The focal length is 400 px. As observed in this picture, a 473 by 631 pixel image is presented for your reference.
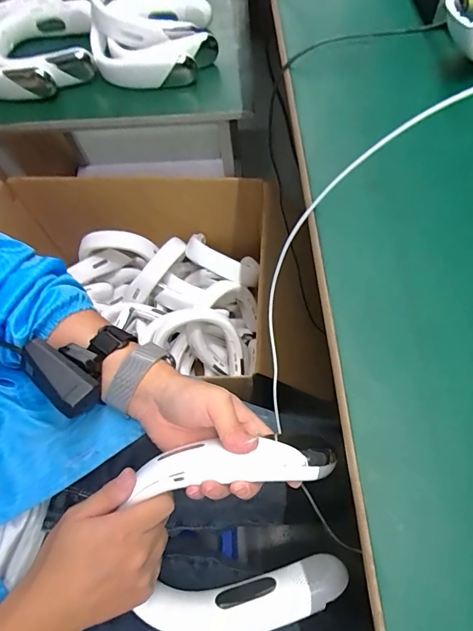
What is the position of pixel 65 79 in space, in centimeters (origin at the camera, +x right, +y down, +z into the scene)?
(-32.5, -44.6, 87.9)

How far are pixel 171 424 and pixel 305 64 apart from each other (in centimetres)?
37.1

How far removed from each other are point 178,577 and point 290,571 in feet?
0.376

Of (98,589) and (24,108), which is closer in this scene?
(98,589)

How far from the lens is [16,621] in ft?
0.863

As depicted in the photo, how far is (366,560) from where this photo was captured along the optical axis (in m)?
0.215

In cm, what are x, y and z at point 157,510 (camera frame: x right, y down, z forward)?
(-6.3, 15.9, 31.5)

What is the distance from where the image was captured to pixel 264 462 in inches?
12.41

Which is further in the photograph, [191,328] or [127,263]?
[127,263]

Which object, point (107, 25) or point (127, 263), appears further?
point (127, 263)

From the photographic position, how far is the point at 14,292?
0.371m

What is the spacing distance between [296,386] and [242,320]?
0.345 m

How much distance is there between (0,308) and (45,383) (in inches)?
3.22

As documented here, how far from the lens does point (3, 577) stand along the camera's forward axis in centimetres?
32.2

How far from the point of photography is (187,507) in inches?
16.65

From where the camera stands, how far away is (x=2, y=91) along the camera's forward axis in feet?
2.826

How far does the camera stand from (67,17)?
0.930 metres

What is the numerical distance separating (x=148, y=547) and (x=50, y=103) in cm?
90.4

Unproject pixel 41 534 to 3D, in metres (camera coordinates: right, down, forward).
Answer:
(-0.175, 0.199, 0.356)

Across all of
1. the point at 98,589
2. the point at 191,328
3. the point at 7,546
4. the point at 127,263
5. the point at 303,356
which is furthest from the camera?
the point at 127,263

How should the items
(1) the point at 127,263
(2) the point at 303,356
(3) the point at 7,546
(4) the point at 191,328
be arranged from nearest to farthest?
(3) the point at 7,546, (2) the point at 303,356, (4) the point at 191,328, (1) the point at 127,263

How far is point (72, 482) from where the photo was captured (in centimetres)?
35.0

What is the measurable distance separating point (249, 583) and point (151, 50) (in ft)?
3.026
